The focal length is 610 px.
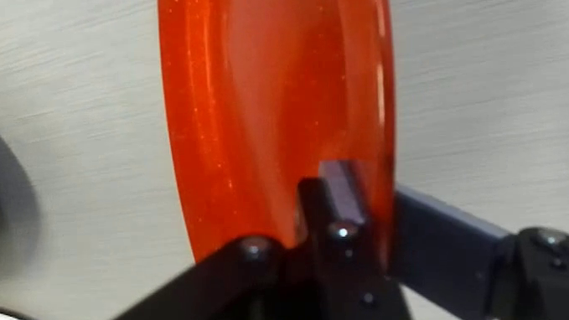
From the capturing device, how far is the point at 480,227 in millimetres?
133

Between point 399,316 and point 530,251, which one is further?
point 530,251

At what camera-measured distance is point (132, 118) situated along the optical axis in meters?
0.446

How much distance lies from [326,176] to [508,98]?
0.830 feet

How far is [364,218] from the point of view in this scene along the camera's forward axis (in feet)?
0.439

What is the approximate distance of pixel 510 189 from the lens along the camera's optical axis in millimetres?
417

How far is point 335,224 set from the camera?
130 millimetres

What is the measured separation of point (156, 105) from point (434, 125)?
0.626 feet

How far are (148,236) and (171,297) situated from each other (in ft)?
1.433

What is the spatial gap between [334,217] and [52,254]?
19.90 inches

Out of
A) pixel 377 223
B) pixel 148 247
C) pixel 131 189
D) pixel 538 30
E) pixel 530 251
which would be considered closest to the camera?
pixel 530 251

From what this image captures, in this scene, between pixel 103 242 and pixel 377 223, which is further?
pixel 103 242

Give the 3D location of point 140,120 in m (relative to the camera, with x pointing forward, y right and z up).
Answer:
(0.445, -0.106, 0.029)

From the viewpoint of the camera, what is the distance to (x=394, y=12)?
35.4cm

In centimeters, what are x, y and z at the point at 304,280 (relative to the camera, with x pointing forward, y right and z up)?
(12.2, 0.4, -2.4)

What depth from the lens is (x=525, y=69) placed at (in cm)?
36.0

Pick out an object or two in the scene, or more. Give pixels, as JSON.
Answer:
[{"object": "plate", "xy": [280, 43]}]

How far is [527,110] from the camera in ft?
1.238
